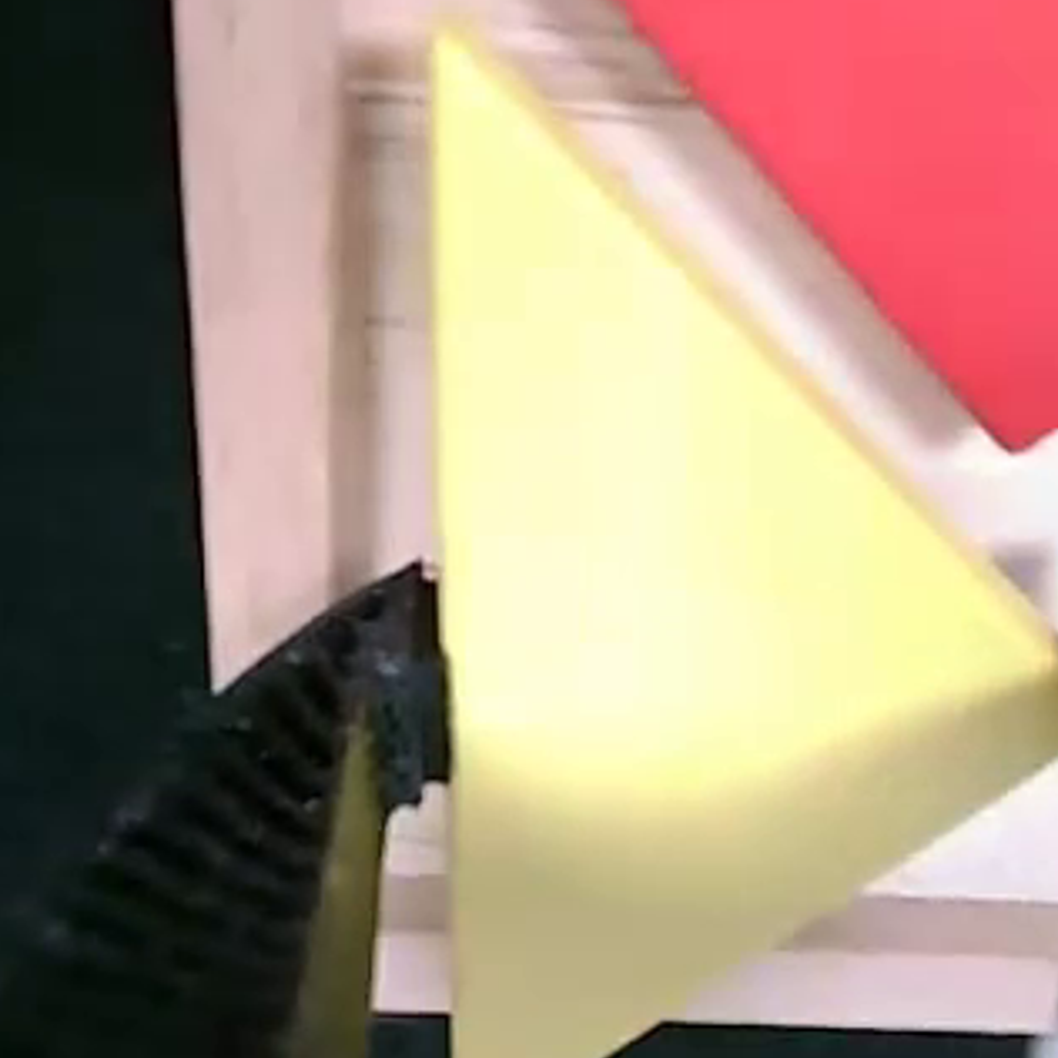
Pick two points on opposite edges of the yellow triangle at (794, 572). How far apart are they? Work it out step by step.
True size ≈ 4.3 cm
Endpoints: (441, 584), (997, 566)
Apparent size = sqrt((997 - 441)^2 + (584 - 566)^2) = 556 px
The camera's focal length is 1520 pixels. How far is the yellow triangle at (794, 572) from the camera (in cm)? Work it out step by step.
Depth = focal length * true size / apparent size = 1520 * 4.3 / 556 = 11.8 cm
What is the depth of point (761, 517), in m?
0.116
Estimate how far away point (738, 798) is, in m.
0.124
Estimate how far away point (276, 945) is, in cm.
9.0
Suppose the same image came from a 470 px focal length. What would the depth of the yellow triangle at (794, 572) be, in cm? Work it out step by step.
Depth = focal length * true size / apparent size = 470 * 4.3 / 556 = 3.6 cm
